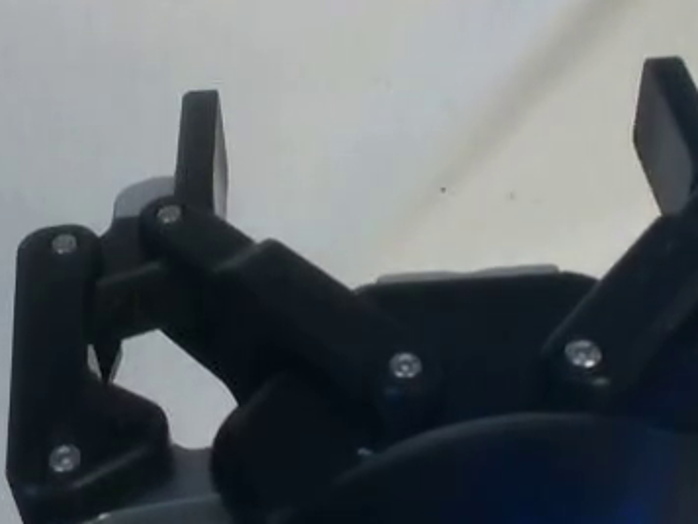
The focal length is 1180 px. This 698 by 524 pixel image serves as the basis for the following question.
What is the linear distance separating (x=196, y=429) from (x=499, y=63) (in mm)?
283

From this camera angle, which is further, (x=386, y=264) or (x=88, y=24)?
(x=386, y=264)

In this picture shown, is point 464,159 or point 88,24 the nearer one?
point 88,24

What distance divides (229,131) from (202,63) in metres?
0.039

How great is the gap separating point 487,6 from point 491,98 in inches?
1.90

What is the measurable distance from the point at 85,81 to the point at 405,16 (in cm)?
16.0

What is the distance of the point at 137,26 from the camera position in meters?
0.569

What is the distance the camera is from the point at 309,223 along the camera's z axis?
635 mm

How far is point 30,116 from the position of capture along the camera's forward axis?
0.592 metres

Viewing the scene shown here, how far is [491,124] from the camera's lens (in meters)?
0.610

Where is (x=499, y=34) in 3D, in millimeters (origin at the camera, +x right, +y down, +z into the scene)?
(72, -110, 583)

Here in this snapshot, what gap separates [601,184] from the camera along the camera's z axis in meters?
0.634

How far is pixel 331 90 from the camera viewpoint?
0.594m

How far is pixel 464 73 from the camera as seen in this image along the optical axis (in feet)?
1.946

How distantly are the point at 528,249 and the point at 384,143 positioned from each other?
0.104 metres

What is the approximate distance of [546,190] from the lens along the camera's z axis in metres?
0.633

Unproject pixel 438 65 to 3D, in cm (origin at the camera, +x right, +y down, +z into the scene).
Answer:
(4.4, -9.7, 59.0)

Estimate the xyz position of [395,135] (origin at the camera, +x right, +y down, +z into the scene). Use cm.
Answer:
(2.4, -6.4, 60.9)

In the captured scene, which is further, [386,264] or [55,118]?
[386,264]

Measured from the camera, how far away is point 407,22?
577mm

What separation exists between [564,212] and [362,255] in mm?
109
